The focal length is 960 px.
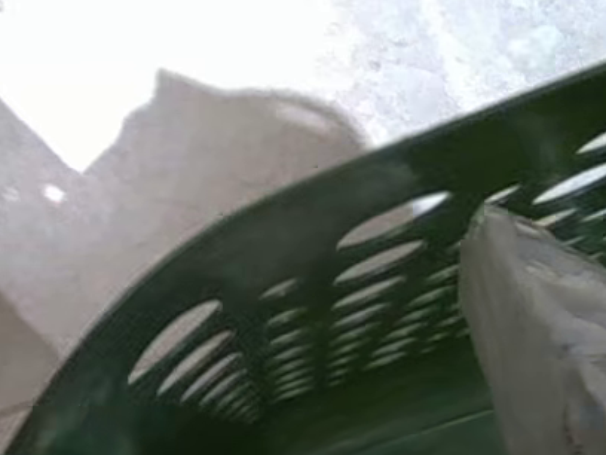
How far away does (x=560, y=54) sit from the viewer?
47.5cm

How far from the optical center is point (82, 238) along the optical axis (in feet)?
1.476

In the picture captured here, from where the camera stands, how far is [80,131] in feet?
1.495

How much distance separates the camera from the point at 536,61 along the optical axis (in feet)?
1.555

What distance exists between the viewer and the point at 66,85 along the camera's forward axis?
1.502 feet

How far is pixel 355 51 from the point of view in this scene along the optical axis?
46.9cm

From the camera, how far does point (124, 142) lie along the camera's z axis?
45.6cm

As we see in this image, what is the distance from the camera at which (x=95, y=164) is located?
1.491ft
